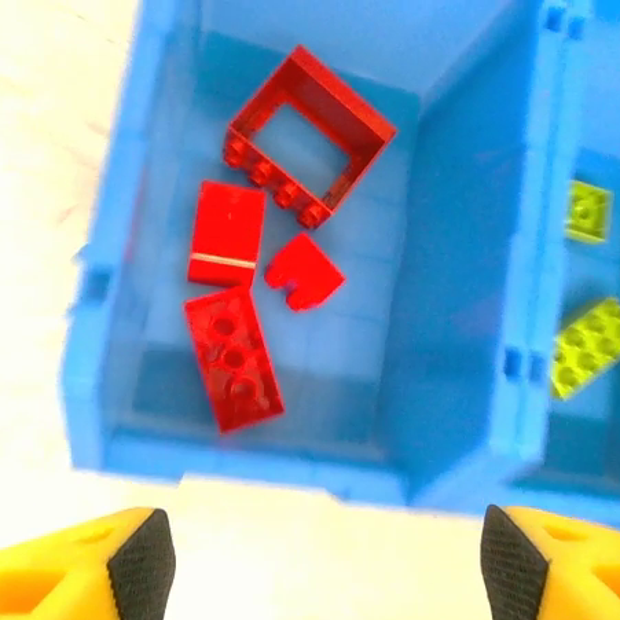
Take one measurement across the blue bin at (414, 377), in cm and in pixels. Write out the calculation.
True size ≈ 15.3 cm
Edge pixels: (95, 216), (541, 259)
Size in pixels = √((541 − 95)² + (259 − 216)²) = 448 px
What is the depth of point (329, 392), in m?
0.287
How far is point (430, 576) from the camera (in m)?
0.298
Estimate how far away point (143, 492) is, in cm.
26.3
